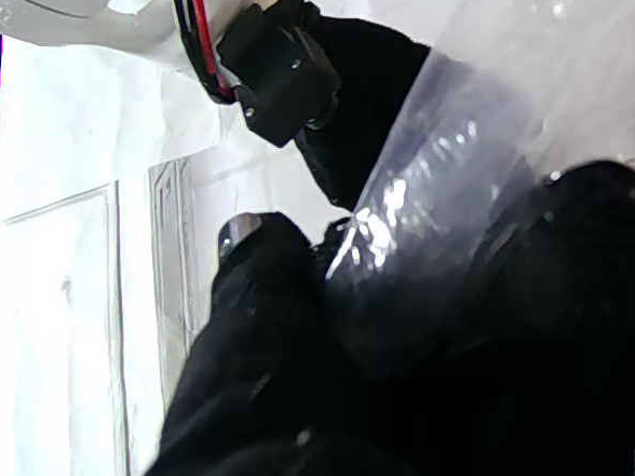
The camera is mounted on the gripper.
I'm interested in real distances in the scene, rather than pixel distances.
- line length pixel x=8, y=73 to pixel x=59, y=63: 8.6 cm.
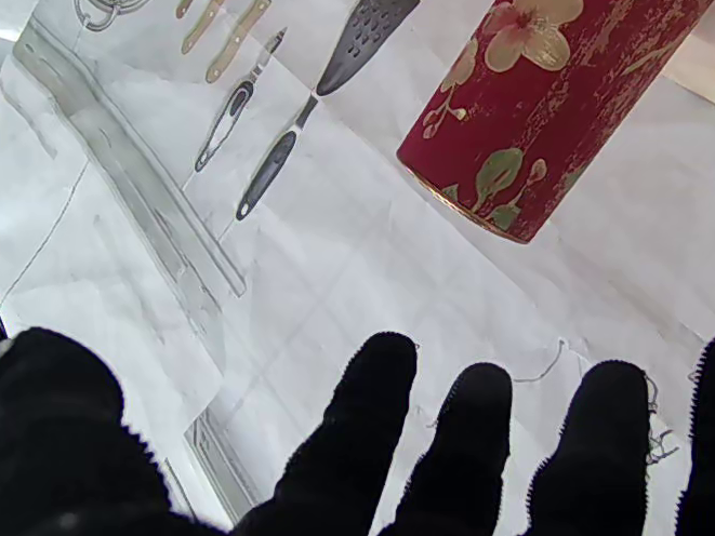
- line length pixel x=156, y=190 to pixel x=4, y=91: 45.3 cm.
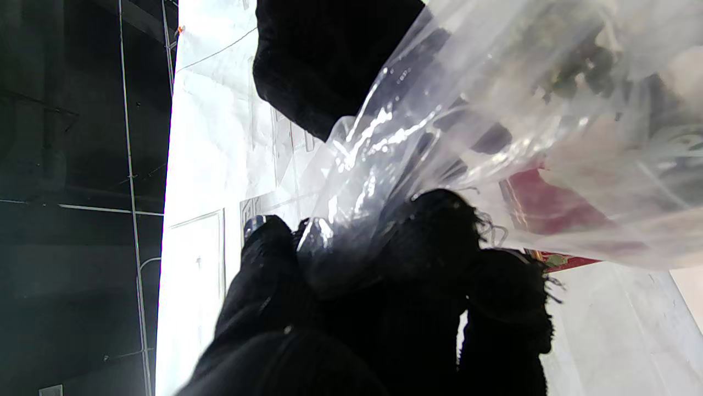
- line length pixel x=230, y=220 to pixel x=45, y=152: 164.3 cm.
